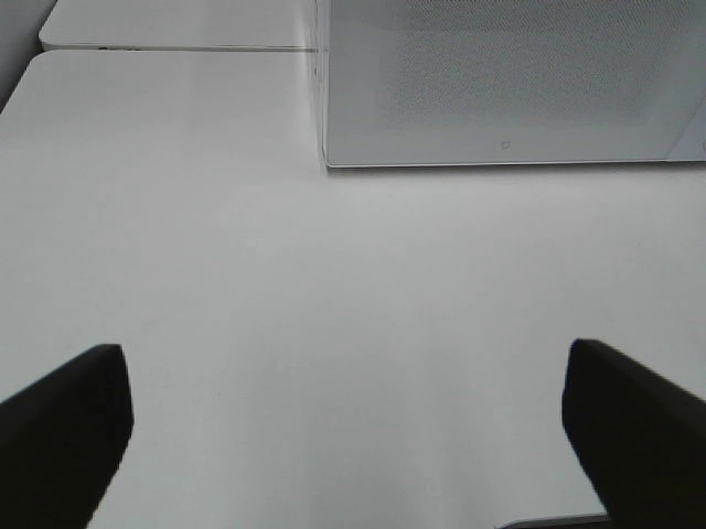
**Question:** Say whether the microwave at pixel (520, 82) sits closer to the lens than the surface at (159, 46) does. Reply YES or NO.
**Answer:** YES

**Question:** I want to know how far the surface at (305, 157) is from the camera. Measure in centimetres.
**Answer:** 55.2 centimetres

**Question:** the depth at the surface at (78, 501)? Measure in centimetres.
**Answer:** 9.9 centimetres

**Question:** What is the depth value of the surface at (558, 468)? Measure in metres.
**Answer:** 0.359 metres

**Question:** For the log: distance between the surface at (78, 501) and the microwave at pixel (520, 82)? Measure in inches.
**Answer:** 17.8 inches

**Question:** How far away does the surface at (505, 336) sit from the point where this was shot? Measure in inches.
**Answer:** 16.6 inches

